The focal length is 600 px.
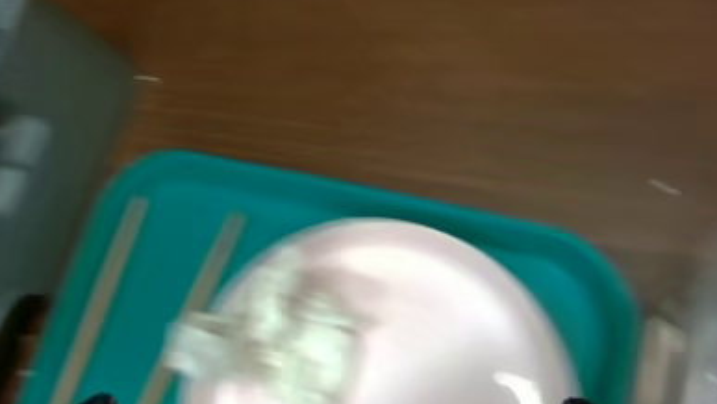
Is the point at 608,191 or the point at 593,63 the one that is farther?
the point at 593,63

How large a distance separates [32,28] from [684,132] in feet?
1.152

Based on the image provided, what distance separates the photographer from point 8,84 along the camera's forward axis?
32.1 cm

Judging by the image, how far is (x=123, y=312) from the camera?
0.346m

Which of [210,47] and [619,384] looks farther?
[210,47]

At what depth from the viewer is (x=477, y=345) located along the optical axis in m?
0.286

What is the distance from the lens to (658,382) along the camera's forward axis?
26.3 centimetres

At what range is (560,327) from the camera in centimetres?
28.4

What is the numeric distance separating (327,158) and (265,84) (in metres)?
0.070

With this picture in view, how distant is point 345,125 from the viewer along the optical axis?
0.356 meters

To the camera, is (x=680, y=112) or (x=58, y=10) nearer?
(x=680, y=112)

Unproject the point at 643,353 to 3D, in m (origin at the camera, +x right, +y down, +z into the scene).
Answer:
(0.125, 0.066, 0.266)

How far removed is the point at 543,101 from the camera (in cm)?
33.0

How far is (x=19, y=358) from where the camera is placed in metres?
0.354

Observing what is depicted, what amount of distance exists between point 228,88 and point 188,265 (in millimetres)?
120

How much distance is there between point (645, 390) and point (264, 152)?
236 millimetres

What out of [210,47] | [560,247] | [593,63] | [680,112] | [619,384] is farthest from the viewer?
[210,47]

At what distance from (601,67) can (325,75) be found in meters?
0.157

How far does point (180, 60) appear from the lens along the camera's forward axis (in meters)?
0.406

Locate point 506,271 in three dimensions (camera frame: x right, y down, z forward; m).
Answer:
(0.068, 0.032, 0.280)

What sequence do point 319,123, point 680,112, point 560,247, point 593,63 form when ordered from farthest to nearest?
point 319,123, point 593,63, point 680,112, point 560,247

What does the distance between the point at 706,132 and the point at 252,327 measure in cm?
24.8

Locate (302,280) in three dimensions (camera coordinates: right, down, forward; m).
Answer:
(-0.029, 0.041, 0.312)
